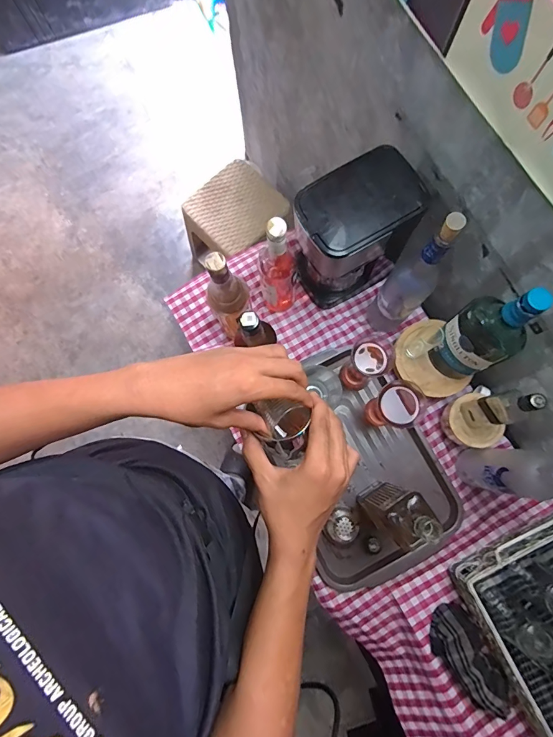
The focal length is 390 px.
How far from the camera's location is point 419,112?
0.628 meters

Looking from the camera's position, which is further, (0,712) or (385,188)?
(385,188)

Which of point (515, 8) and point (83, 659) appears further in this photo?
point (515, 8)

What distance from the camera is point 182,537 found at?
36.3 cm

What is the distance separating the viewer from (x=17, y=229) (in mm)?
1720

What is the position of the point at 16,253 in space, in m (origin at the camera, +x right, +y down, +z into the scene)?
(-1.147, -0.509, 1.707)

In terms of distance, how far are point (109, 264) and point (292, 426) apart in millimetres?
1536

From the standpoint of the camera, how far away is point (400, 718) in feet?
2.380

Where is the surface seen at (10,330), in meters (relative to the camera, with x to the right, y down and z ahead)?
(-1.100, -0.156, 1.599)

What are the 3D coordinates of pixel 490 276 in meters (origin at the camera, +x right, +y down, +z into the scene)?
(0.360, -0.155, 0.651)

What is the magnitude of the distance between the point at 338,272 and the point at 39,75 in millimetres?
2232

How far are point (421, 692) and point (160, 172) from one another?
202.4cm

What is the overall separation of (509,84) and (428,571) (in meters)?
0.751

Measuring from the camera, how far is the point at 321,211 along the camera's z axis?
610mm

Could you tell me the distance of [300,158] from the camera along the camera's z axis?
1155 mm

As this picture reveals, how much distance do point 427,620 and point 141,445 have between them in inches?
23.53

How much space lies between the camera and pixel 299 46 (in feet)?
2.989

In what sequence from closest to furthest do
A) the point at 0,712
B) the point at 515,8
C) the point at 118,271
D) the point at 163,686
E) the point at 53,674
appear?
1. the point at 0,712
2. the point at 53,674
3. the point at 163,686
4. the point at 515,8
5. the point at 118,271

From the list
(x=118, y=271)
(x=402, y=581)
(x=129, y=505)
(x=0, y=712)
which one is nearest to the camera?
(x=0, y=712)

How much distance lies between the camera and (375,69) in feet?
2.217

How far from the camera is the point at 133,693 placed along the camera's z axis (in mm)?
233

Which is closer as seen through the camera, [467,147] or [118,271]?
[467,147]

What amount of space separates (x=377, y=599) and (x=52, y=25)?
2.825 m
